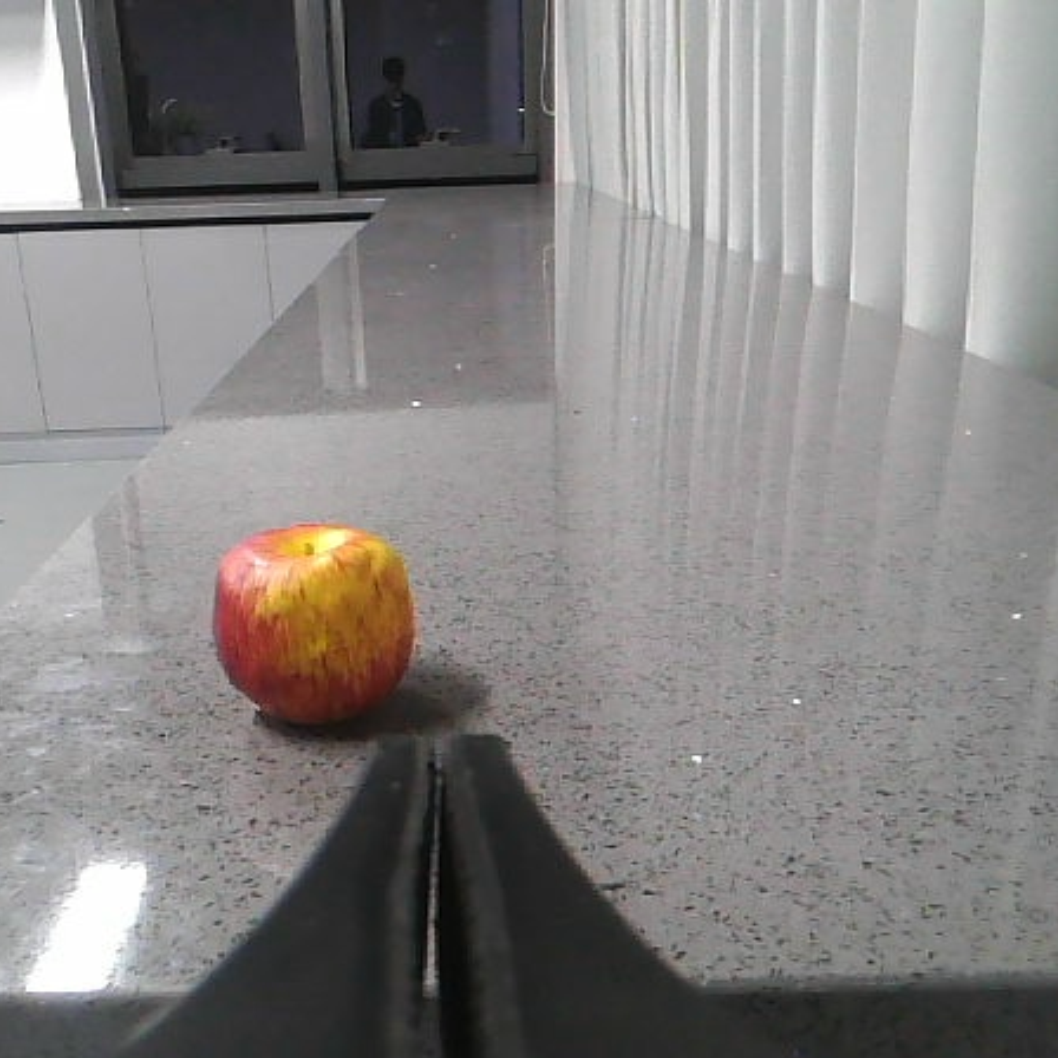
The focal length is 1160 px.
| the apple grip opening | 7.1 centimeters |
| the apple distance from lens | 39.3 centimeters |
